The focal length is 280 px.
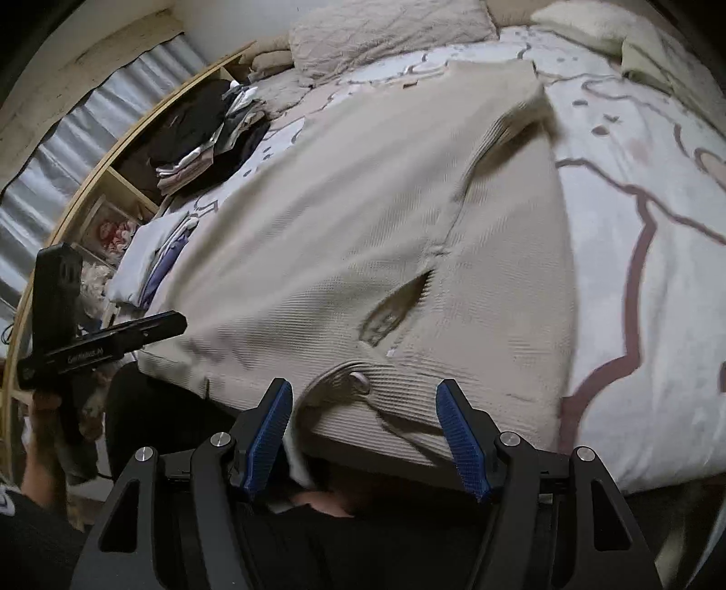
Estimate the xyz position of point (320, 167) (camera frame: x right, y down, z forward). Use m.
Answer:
(-0.068, -0.220, 0.383)

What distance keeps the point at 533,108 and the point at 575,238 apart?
0.666ft

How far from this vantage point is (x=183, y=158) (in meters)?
0.490

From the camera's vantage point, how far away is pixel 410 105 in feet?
1.247

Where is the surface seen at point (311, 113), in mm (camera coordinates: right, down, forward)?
(-133, -497, 567)

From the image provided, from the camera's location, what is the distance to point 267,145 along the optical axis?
588mm

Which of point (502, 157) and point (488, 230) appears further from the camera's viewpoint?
point (502, 157)

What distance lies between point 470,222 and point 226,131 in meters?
0.628

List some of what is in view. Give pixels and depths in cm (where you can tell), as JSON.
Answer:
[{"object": "snap button", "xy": [361, 380]}, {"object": "sleeve", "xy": [507, 253], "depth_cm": 18.8}]

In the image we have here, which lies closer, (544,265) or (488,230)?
(544,265)

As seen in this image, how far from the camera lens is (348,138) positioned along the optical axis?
40.0cm

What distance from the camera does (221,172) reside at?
55.0 centimetres

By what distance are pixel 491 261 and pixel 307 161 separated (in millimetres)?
367

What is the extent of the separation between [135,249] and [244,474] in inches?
26.83

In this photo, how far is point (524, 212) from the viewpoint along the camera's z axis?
0.197 m

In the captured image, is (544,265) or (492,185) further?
(492,185)

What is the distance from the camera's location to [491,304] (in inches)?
6.92

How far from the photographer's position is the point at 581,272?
15.3cm
